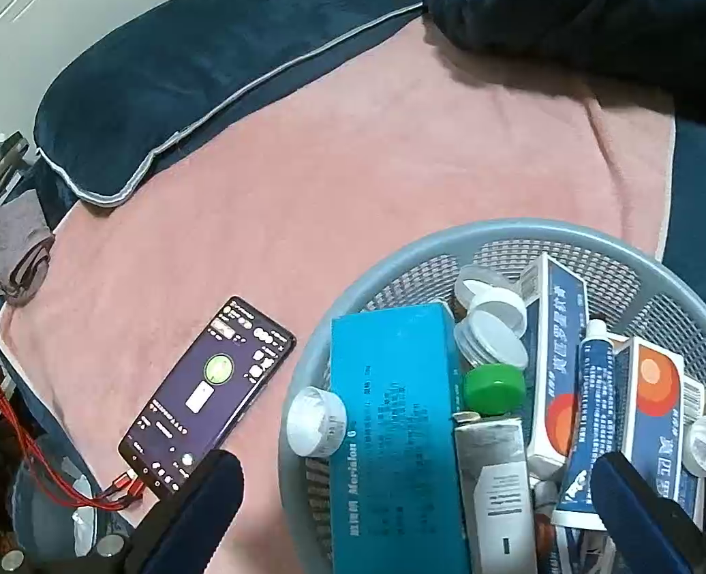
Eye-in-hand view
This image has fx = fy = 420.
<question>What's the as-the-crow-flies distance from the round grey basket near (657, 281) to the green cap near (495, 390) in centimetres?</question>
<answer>13</answer>
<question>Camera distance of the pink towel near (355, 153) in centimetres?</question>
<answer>41</answer>
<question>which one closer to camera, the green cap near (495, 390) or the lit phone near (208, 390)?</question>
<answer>green cap</answer>
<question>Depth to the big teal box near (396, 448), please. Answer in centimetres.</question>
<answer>16</answer>
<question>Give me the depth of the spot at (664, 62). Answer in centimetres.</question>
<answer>33</answer>
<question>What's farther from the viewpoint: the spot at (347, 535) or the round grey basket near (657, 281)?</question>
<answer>round grey basket near (657, 281)</answer>
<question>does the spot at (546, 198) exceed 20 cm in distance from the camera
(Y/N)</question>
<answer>Y</answer>
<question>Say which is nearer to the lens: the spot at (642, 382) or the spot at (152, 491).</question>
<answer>spot at (642, 382)</answer>
